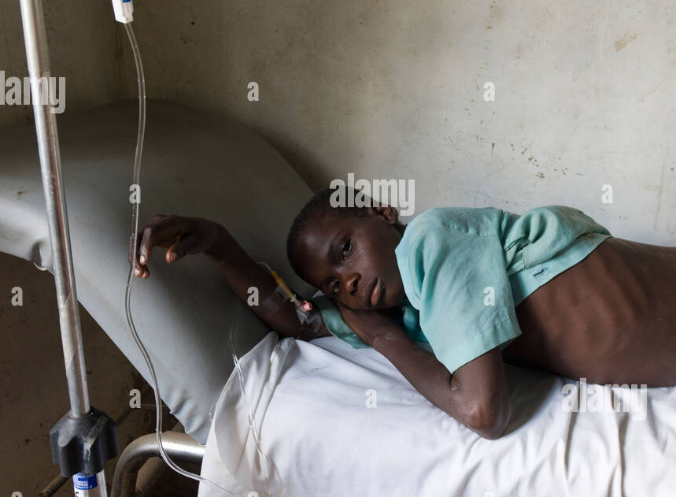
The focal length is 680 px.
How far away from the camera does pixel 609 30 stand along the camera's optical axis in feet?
4.73

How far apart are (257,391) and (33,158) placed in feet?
1.74

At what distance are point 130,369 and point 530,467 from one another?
1.14 metres

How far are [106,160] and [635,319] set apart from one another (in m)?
0.93

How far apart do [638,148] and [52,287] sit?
1314 millimetres

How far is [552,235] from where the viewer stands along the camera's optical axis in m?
1.10

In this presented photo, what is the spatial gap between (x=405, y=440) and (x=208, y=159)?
708 millimetres

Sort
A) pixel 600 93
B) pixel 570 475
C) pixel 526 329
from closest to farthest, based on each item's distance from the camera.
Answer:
pixel 570 475 → pixel 526 329 → pixel 600 93

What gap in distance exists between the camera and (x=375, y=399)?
1.06m

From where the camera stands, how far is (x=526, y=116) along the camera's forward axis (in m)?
1.55

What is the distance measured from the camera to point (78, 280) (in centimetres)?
103

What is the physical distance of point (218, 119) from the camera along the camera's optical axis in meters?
1.62

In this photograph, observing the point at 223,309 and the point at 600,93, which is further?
the point at 600,93

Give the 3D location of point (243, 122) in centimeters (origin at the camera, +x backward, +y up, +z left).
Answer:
(-173, 32, 24)

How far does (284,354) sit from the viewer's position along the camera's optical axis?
1164 mm

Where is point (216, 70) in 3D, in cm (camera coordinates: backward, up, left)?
(-170, 44, 30)

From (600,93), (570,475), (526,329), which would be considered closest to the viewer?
(570,475)

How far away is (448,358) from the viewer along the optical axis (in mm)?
999

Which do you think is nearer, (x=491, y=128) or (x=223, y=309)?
(x=223, y=309)

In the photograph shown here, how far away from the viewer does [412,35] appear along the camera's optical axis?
5.12ft

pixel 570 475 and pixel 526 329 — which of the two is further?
pixel 526 329

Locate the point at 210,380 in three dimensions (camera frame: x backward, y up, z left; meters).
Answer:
(-1.06, -0.20, 0.19)

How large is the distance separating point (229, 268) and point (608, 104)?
93 cm
